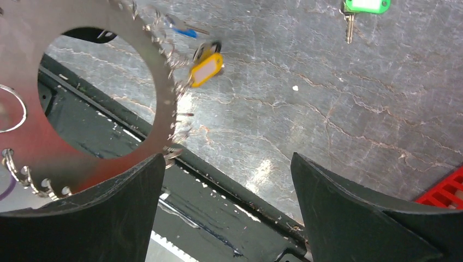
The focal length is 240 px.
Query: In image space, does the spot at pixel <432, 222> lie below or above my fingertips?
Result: The spot at pixel <432, 222> appears below the fingertips in the photo.
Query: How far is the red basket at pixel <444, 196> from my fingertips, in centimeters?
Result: The straight-line distance between the gripper tips and the red basket at pixel <444, 196> is 27.2 centimeters.
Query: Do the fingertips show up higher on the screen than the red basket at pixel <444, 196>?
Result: Yes.
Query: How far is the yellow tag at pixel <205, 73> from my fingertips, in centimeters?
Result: The straight-line distance between the gripper tips and the yellow tag at pixel <205, 73> is 17.1 centimeters.
